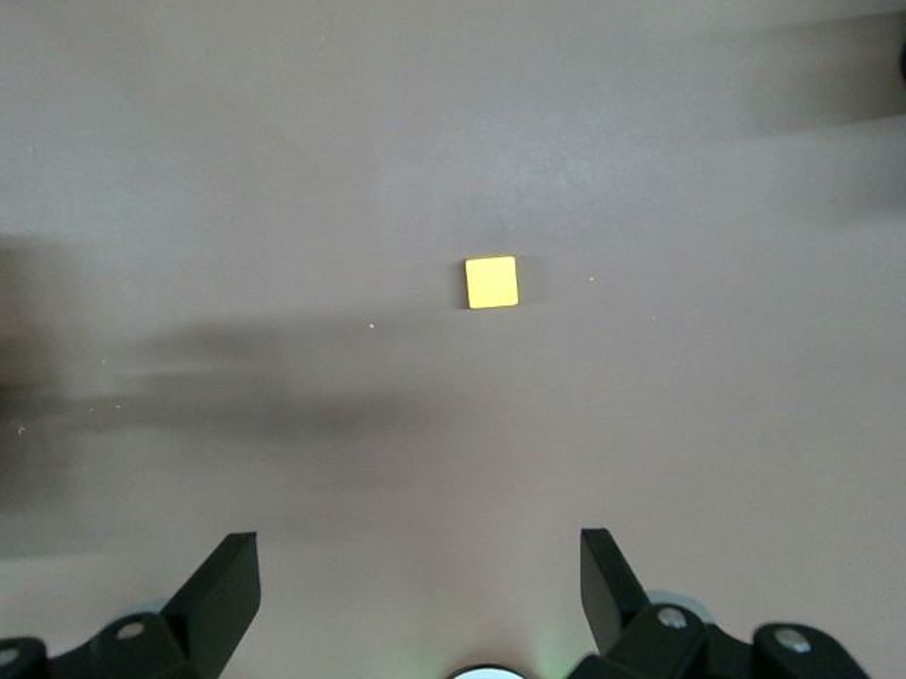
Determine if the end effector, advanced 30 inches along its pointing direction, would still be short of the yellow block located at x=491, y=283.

no

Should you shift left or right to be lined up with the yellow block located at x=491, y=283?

right

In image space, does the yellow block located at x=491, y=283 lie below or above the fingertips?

above

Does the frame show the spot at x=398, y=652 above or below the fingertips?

below

